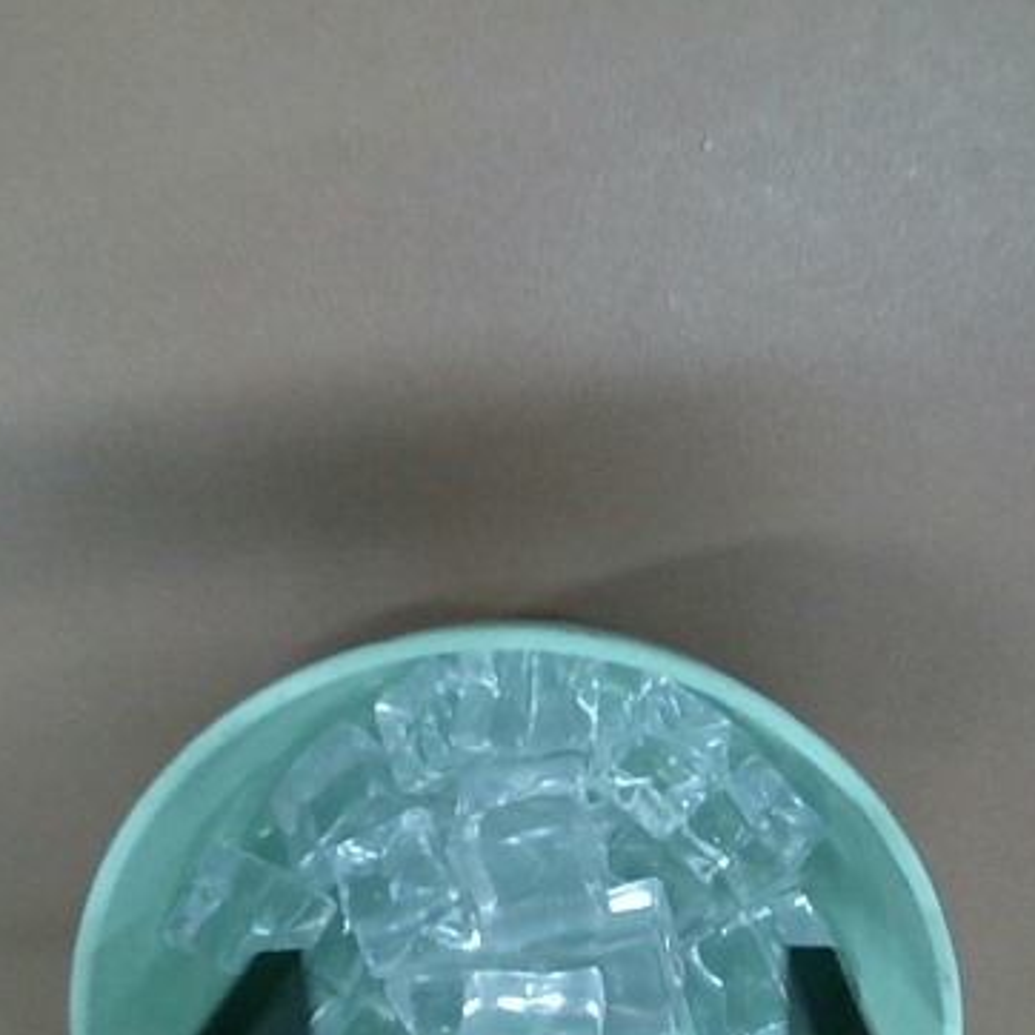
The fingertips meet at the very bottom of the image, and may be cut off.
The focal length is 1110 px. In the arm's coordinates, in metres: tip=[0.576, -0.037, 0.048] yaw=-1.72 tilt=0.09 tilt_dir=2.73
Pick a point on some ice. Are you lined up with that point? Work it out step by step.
Ice: at (510, 942)
Where the gripper would land: (557, 905)
Offset right in the picture ~ -0.008 m
Offset up in the picture ~ -0.007 m
Picture right, in the arm's axes = (cos(yaw), sin(yaw)) = (cos(-1.72), sin(-1.72)) = (-0.149, -0.989)
Picture up, in the arm's axes = (-sin(yaw), cos(yaw)) = (0.989, -0.149)
Move = offset right * picture right + offset up * picture up = -0.008 * (-0.149, -0.989) + (-0.007) * (0.989, -0.149) = (-0.006, 0.009) m
Goal = tip + move = (0.576, -0.037) + (-0.006, 0.009) = (0.570, -0.028) m
Distance to move = sqrt((-0.006)**2 + 0.009**2) = 0.011 m
Lined up (within 0.02 m)? 0.011 < 0.02, so yes
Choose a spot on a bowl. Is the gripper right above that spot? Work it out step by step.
Bowl: at (155, 904)
Where the gripper would land: (557, 905)
Offset right in the picture ~ -0.062 m
Offset up in the picture ~ 0.009 m
Picture right, in the arm's axes = (cos(yaw), sin(yaw)) = (cos(-1.72), sin(-1.72)) = (-0.149, -0.989)
Picture up, in the arm's axes = (-sin(yaw), cos(yaw)) = (0.989, -0.149)
Move = offset right * picture right + offset up * picture up = -0.062 * (-0.149, -0.989) + 0.009 * (0.989, -0.149) = (0.018, 0.060) m
Goal = tip + move = (0.576, -0.037) + (0.018, 0.060) = (0.594, 0.023) m
Distance to move = sqrt(0.018**2 + 0.060**2) = 0.063 m
Lined up (within 0.02 m)? 0.063 >= 0.02, so no
